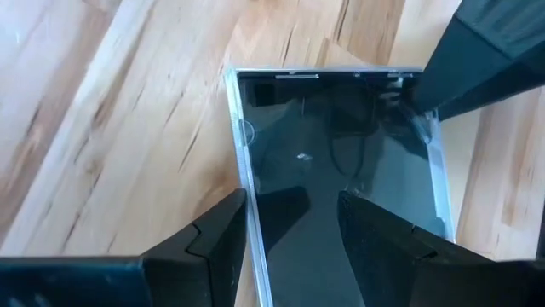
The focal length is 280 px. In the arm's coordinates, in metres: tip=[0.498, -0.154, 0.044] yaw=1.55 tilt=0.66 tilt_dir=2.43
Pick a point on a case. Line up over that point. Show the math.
Case: at (341, 162)
Where the gripper would land: (255, 202)
Offset right in the image: about 0.042 m
Offset up in the image: about 0.022 m
Image right, in the arm's axes = (cos(yaw), sin(yaw)) = (cos(1.55), sin(1.55)) = (0.021, 1.000)
Image up, in the arm's axes = (-sin(yaw), cos(yaw)) = (-1.000, 0.021)
Move = offset right * image right + offset up * image up = 0.042 * (0.021, 1.000) + 0.022 * (-1.000, 0.021) = (-0.021, 0.042) m
New position = tip + move = (0.498, -0.154) + (-0.021, 0.042) = (0.477, -0.112) m
Distance to move = sqrt((-0.021)^2 + 0.042^2) = 0.047 m
Lined up to begin with (within 0.02 m)? 0.047 >= 0.02, so no
